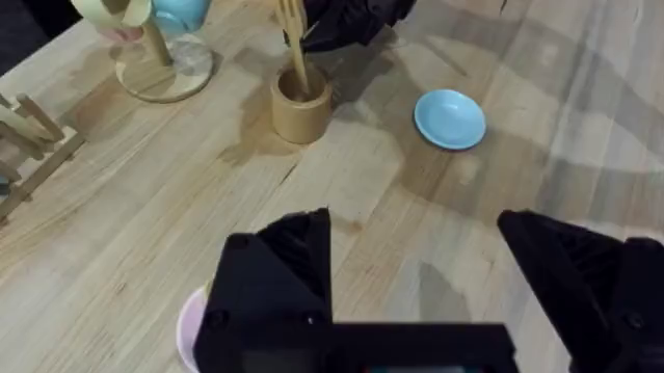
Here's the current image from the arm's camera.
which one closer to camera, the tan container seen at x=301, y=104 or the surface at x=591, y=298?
the surface at x=591, y=298

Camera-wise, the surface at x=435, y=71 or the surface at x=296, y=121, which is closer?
the surface at x=296, y=121

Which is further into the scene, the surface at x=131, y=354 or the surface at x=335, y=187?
the surface at x=335, y=187

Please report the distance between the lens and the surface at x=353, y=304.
32.2 cm

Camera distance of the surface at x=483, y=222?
37.1 cm

